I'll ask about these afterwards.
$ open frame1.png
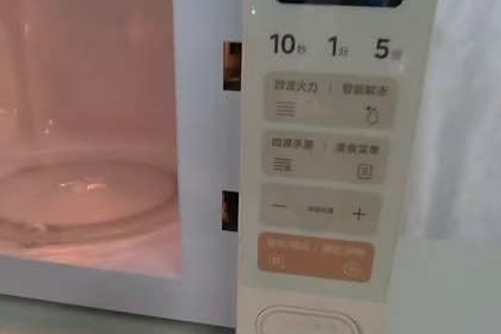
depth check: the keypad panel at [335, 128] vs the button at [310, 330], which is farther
The button
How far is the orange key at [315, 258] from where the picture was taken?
23.9 cm
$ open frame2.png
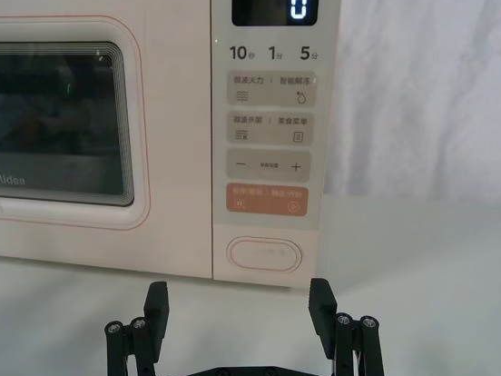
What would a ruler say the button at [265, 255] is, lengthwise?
5.7 cm
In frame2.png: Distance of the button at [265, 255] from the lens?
27.6 cm
